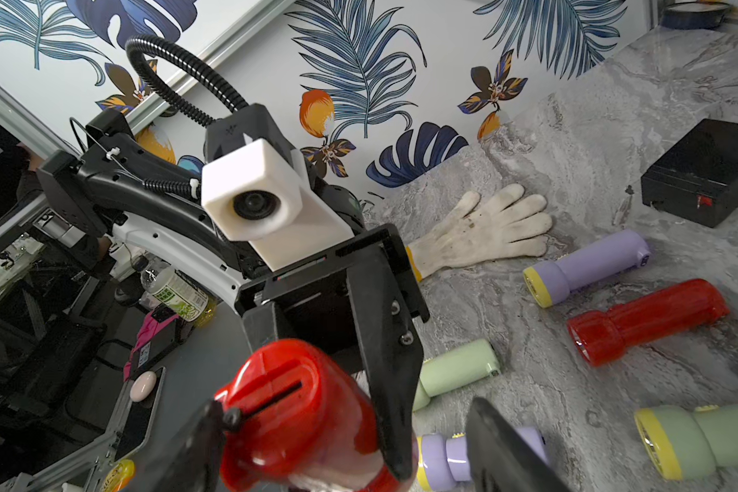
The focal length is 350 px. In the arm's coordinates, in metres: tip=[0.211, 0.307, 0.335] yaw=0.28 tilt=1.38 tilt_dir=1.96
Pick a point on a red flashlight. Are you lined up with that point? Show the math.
Red flashlight: at (686, 306)
Where the gripper would land if it went straight down: (348, 420)
Gap right in the image ≈ 0.188 m
Gap up in the image ≈ 0.163 m
Image right, in the arm's axes = (cos(yaw), sin(yaw)) = (cos(0.28), sin(0.28)) = (0.961, 0.276)
Image up, in the arm's axes = (-sin(yaw), cos(yaw)) = (-0.276, 0.961)
Move = gap right × image right + gap up × image up = 0.188 × (0.961, 0.276) + 0.163 × (-0.276, 0.961) = (0.136, 0.209) m
Target = tip + move = (0.211, 0.307) + (0.136, 0.209) = (0.347, 0.516) m
Distance to move = √(0.136² + 0.209²) = 0.249 m
Lined up (within 0.02 m)? 0.249 ≥ 0.02, so no
